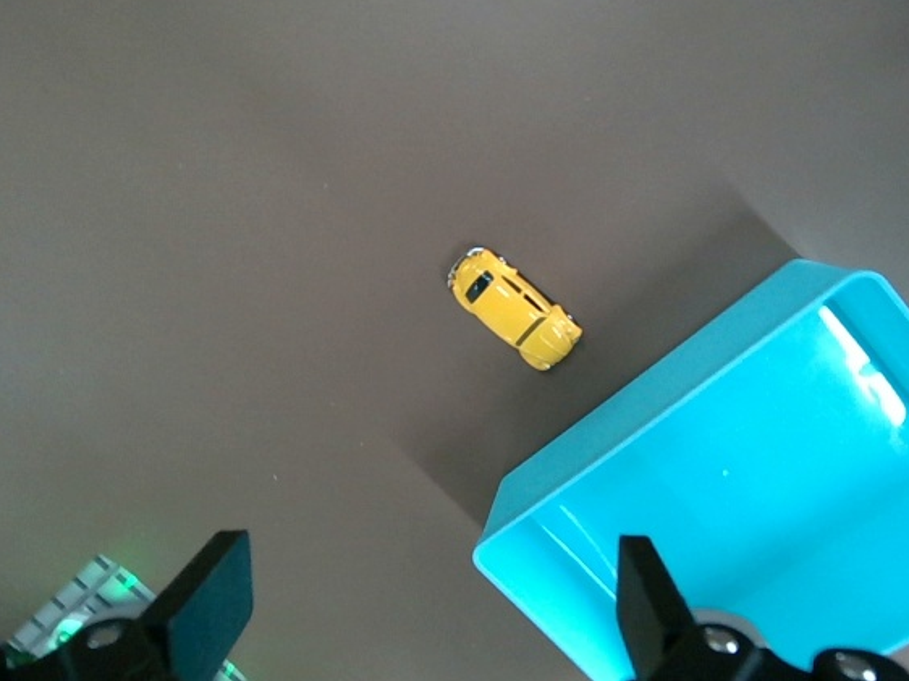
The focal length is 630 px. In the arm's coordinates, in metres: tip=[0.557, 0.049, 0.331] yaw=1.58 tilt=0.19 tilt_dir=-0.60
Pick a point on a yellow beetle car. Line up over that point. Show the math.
Yellow beetle car: pixel (489, 287)
Spot straight below the gripper: (506, 292)
Error right in the image ≈ -0.013 m
Error up in the image ≈ 0.003 m
Image right, in the arm's axes = (cos(yaw), sin(yaw)) = (cos(1.58), sin(1.58)) = (-0.009, 1.000)
Image up, in the arm's axes = (-sin(yaw), cos(yaw)) = (-1.000, -0.009)
Move = error right * image right + error up * image up = -0.013 * (-0.009, 1.000) + 0.003 * (-1.000, -0.009) = (-0.003, -0.013) m
New position = tip + move = (0.557, 0.049) + (-0.003, -0.013) = (0.554, 0.036) m
Length of the move = sqrt((-0.003)^2 + (-0.013)^2) = 0.013 m
Lined up before moving (within 0.02 m)? 0.013 < 0.02, so yes
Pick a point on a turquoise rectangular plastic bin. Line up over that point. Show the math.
Turquoise rectangular plastic bin: pixel (803, 455)
Spot straight below the gripper: (506, 292)
Error right in the image ≈ 0.236 m
Error up in the image ≈ -0.137 m
Image right, in the arm's axes = (cos(yaw), sin(yaw)) = (cos(1.58), sin(1.58)) = (-0.009, 1.000)
Image up, in the arm's axes = (-sin(yaw), cos(yaw)) = (-1.000, -0.009)
Move = error right * image right + error up * image up = 0.236 * (-0.009, 1.000) + (-0.137) * (-1.000, -0.009) = (0.135, 0.237) m
New position = tip + move = (0.557, 0.049) + (0.135, 0.237) = (0.692, 0.286) m
Length of the move = sqrt(0.135^2 + 0.237^2) = 0.273 m
Lined up before moving (within 0.02 m)? 0.273 >= 0.02, so no
